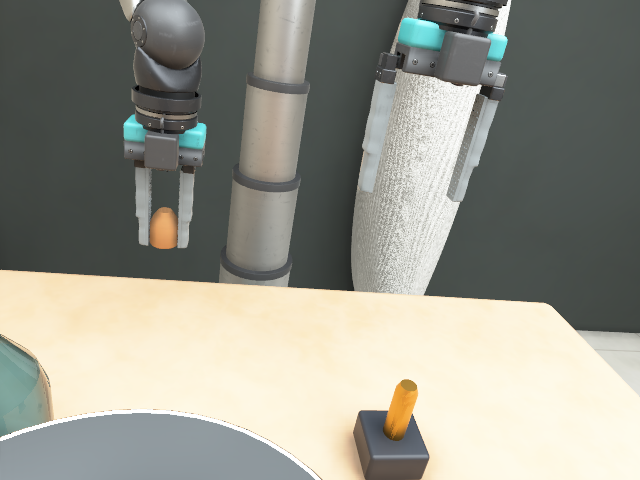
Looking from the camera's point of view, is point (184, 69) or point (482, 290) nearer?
point (184, 69)

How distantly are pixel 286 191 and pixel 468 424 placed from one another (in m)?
0.552

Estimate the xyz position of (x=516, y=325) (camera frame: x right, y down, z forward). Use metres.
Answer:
(0.310, 0.135, 0.758)

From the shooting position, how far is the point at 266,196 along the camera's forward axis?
933 millimetres

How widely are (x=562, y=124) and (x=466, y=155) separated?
157.2cm

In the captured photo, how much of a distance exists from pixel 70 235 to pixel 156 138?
1410 mm

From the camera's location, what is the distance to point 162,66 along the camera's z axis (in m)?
0.469

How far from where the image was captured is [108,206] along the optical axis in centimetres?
166.7

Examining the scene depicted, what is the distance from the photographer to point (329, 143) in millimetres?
1677

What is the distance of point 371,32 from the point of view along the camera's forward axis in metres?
1.528

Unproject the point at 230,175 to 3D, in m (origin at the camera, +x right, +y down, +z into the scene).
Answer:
(-0.313, -0.226, 1.679)

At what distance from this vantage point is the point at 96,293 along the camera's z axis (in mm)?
652

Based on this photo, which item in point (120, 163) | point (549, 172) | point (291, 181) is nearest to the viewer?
point (291, 181)

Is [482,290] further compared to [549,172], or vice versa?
[482,290]

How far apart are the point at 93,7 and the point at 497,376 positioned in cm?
144.3

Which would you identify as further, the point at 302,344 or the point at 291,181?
the point at 291,181

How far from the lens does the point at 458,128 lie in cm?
128.9

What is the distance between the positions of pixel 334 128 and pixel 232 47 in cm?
42.0

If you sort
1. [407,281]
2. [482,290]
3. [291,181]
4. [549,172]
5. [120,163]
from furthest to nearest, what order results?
[482,290] > [549,172] > [120,163] > [407,281] > [291,181]

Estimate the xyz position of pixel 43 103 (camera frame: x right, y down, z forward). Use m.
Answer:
(-0.856, -0.423, 1.485)

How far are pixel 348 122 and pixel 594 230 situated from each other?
3.869ft

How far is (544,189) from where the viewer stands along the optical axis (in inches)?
74.49

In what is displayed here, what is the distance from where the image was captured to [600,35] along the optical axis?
1640mm
